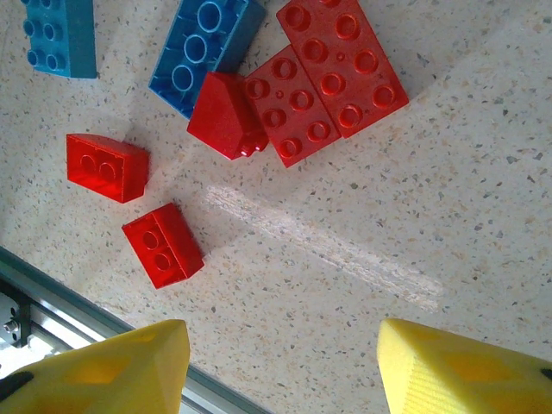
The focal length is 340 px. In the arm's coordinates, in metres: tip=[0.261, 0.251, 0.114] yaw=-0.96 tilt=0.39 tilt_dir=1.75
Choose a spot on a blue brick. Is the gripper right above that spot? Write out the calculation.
Blue brick: at (211, 34)
Spot straight below the gripper: (348, 220)
Error right in the image ≈ -0.068 m
Error up in the image ≈ 0.095 m
Image right, in the arm's axes = (cos(yaw), sin(yaw)) = (cos(-0.96), sin(-0.96)) = (0.574, -0.819)
Image up, in the arm's axes = (-sin(yaw), cos(yaw)) = (0.819, 0.574)
Move = error right × image right + error up × image up = -0.068 × (0.574, -0.819) + 0.095 × (0.819, 0.574) = (0.039, 0.110) m
Target = tip + move = (0.261, 0.251) + (0.039, 0.110) = (0.300, 0.361) m
Length of the move = √(0.039² + 0.110²) = 0.117 m
Lined up (within 0.02 m)? 0.117 ≥ 0.02, so no
